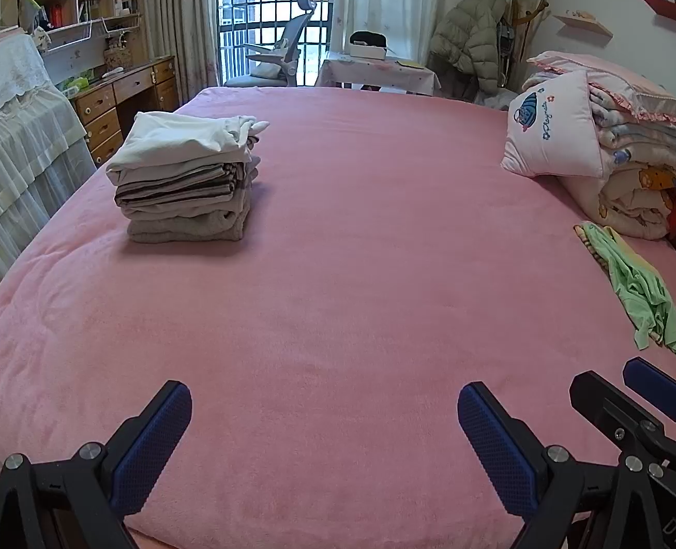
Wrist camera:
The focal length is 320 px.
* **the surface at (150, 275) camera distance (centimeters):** 45.3
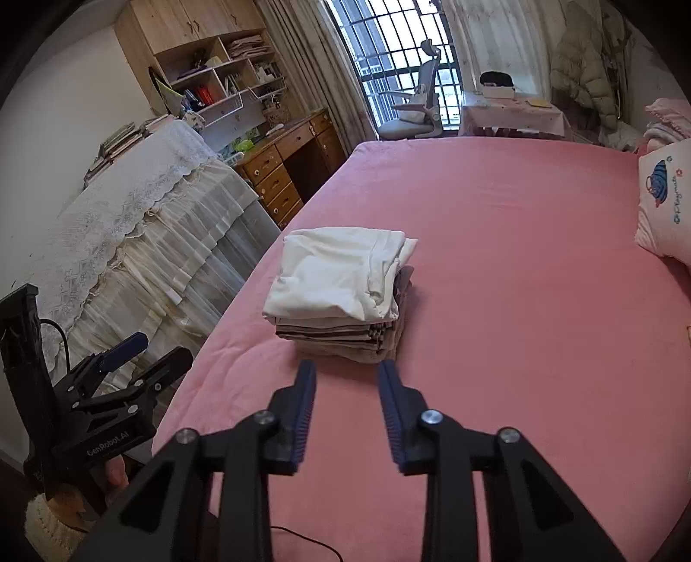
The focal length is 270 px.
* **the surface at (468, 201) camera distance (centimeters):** 74.9
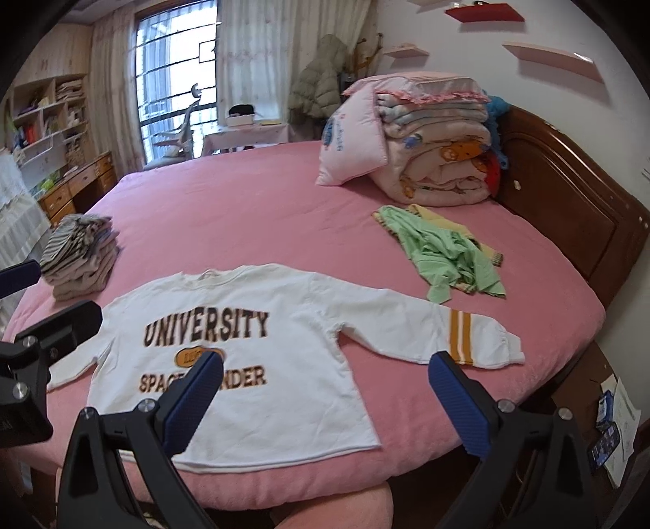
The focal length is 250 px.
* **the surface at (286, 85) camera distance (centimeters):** 176.5
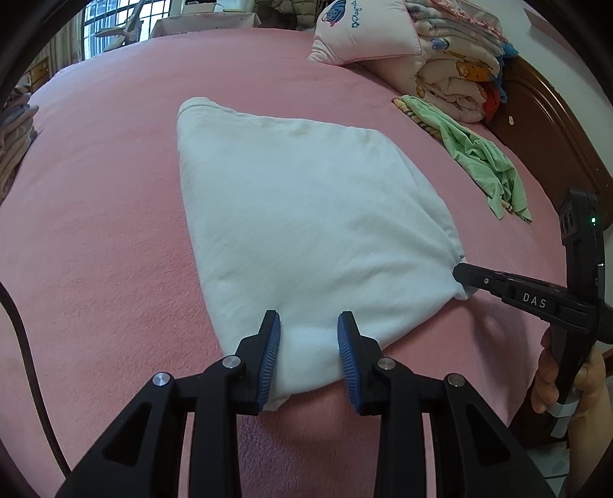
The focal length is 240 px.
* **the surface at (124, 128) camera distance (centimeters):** 20.8
